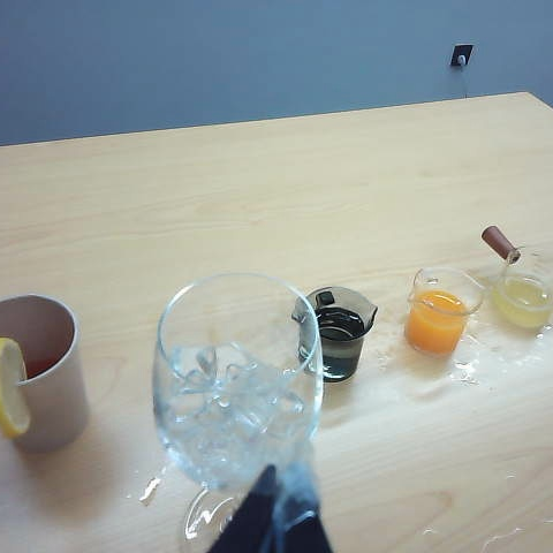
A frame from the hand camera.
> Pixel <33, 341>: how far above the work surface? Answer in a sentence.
Measured up from the work surface, pixel <33, 341> is at 5.8 cm.
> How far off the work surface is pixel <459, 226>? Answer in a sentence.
Measured up from the work surface, pixel <459, 226> is at 0.0 cm.
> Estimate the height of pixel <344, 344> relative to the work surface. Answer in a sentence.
Pixel <344, 344> is 4.8 cm above the work surface.
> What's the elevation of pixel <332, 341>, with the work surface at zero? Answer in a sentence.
Measured up from the work surface, pixel <332, 341> is at 5.0 cm.
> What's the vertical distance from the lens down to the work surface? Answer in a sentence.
The lens's height over the work surface is 36.1 cm.
